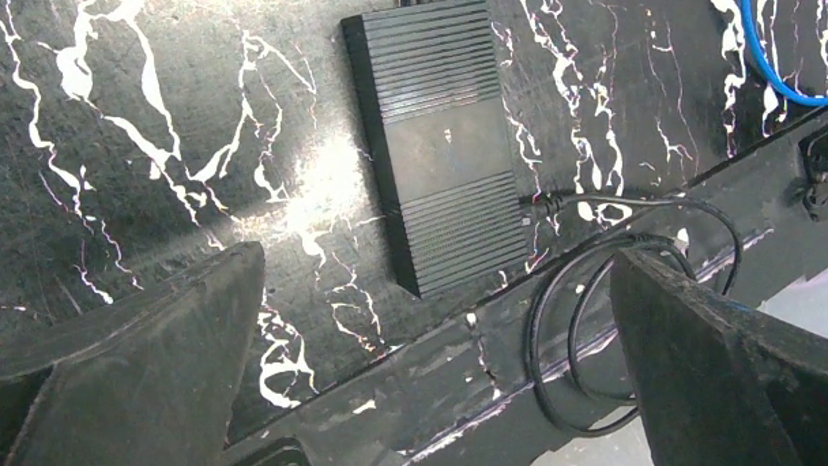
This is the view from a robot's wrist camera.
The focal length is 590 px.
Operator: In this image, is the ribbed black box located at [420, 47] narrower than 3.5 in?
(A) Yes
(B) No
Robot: A
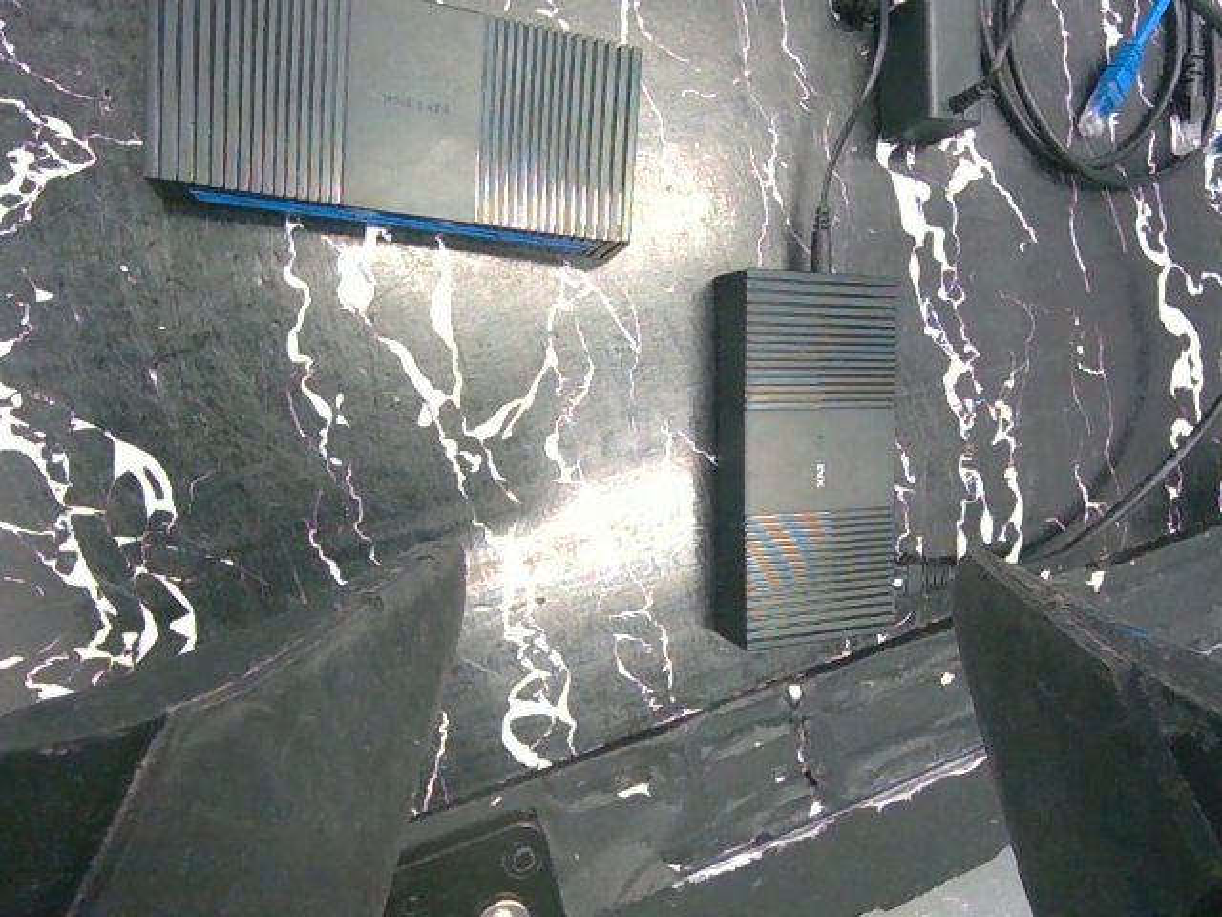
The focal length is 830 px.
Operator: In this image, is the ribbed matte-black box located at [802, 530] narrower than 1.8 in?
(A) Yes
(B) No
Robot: B
